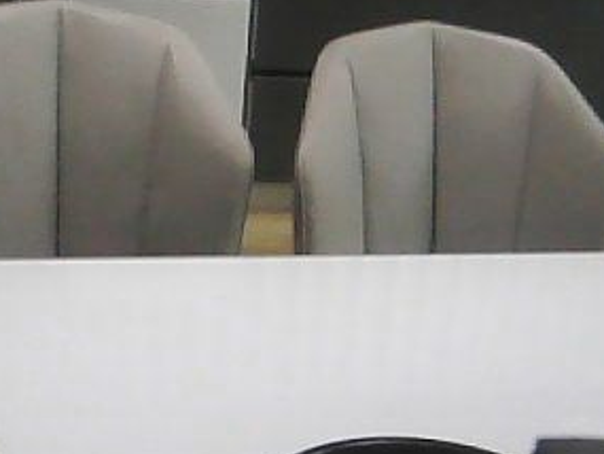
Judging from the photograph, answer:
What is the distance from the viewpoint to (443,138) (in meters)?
1.49

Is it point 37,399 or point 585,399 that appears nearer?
point 37,399

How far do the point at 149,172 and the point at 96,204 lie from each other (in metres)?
0.09

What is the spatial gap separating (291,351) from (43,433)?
0.22 m

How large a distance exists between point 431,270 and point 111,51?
61.5cm

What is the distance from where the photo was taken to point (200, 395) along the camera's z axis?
719 millimetres

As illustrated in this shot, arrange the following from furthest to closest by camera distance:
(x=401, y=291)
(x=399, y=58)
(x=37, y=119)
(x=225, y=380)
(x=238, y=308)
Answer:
(x=399, y=58) > (x=37, y=119) > (x=401, y=291) > (x=238, y=308) > (x=225, y=380)

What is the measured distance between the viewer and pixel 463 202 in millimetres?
1494

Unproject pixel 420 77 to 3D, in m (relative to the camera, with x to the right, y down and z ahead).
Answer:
(0.168, -0.211, 1.486)

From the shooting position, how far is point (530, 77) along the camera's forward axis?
4.886ft

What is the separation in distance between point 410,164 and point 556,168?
0.20 meters

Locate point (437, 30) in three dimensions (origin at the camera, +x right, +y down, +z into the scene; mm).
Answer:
(197, -286, 1533)

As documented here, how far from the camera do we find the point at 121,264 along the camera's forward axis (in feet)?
3.11

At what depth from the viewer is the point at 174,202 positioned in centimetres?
137.4

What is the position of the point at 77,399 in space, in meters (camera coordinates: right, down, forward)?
(-0.152, 0.117, 0.697)

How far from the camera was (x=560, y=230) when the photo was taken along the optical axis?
57.36 inches

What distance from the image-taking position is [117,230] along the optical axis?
1.40m

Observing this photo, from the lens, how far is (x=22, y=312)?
2.710 feet

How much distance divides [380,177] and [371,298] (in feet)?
1.80

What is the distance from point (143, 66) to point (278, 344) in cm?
68.1

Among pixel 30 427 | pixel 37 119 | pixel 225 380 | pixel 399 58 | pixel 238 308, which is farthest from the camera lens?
pixel 399 58

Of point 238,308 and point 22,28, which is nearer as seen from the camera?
point 238,308

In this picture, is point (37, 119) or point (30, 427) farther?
point (37, 119)
